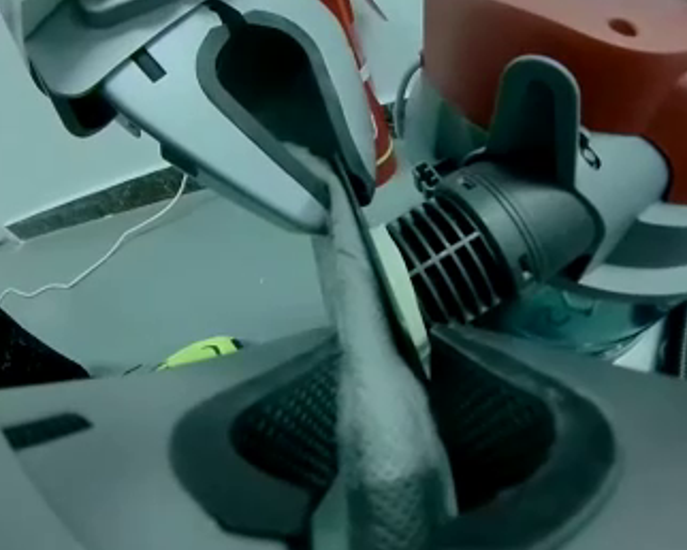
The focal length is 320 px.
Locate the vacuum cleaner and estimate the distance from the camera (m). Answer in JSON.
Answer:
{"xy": [589, 37], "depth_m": 0.066}

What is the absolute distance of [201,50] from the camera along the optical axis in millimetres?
91

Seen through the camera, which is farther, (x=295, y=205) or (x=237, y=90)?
(x=237, y=90)

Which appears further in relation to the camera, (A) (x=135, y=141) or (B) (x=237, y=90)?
(A) (x=135, y=141)

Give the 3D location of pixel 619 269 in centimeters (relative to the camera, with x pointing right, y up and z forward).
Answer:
(14.1, -0.7, 13.5)

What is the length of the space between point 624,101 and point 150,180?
0.94 meters

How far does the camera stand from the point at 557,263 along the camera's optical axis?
109mm

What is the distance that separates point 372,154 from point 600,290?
0.14m

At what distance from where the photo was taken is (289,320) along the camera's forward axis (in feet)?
1.85

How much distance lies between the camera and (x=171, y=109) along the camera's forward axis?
9.2cm

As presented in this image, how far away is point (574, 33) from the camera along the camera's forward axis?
69 millimetres

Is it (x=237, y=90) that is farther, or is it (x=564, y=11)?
(x=237, y=90)

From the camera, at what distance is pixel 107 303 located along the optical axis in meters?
0.72

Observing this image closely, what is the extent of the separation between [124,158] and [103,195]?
0.18 metres

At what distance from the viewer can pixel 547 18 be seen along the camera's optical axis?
7.3 cm

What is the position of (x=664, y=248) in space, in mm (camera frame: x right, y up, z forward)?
(154, 0, 113)

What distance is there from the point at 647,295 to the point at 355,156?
16.4cm

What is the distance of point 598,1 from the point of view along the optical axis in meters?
0.07
